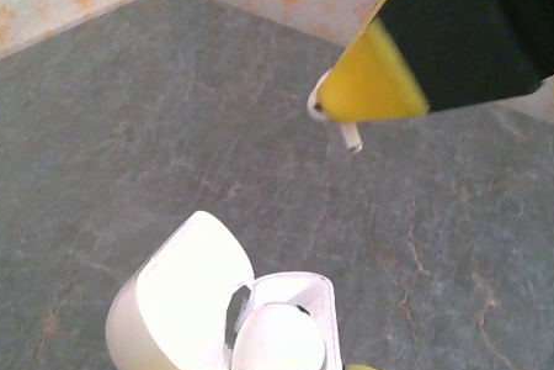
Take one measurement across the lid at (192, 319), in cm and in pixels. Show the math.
Physical size ≈ 2.1 cm
Endpoints: (141, 269), (229, 355)
Apparent size = √((229 - 141)² + (355 - 269)²) = 123 px
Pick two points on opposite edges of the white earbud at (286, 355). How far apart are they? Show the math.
Physical size ≈ 1.5 cm
Endpoints: (233, 355), (324, 355)
Apparent size = 324 - 233 = 91 px
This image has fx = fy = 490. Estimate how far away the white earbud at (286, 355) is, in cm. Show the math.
Distance = focal length × physical size / apparent size = 490 × 1.5 / 91 = 8.1 cm
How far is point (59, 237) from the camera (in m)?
0.417
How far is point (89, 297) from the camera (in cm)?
37.9
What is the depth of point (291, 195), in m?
0.481
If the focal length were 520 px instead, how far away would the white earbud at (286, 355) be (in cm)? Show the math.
Distance = focal length × physical size / apparent size = 520 × 1.5 / 91 = 8.6 cm
